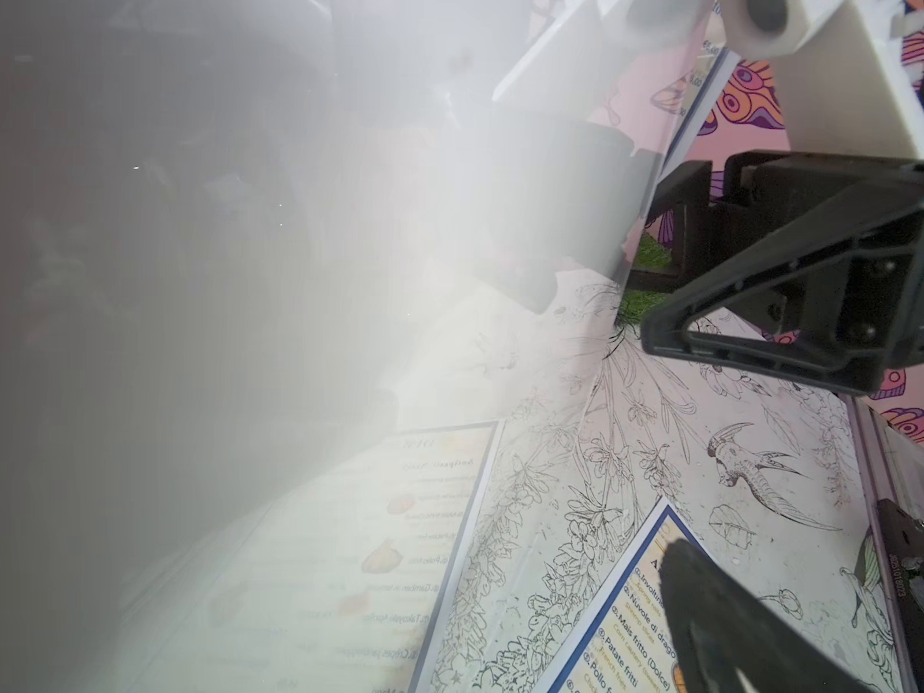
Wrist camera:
### Operator question: how far should I jog the arm left/right and up/down to center on the menu at 617,653?
right 8.4 cm, down 16.8 cm

### How far away does the menu at 617,653 sit from the point where this was shot?
22.7 cm

